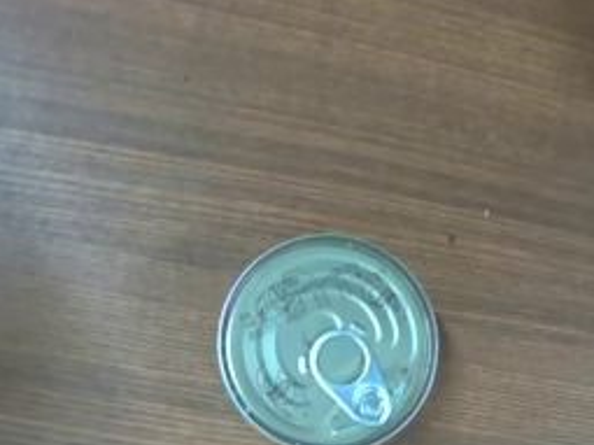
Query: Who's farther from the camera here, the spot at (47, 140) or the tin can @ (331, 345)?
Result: The spot at (47, 140).
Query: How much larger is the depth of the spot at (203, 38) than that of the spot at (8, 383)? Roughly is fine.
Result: 5cm.
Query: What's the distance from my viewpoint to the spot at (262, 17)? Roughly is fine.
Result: 33cm.
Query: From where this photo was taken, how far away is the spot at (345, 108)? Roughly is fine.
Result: 32cm.
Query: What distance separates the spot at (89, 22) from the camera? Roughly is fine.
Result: 32cm.
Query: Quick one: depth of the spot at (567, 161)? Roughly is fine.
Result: 32cm.
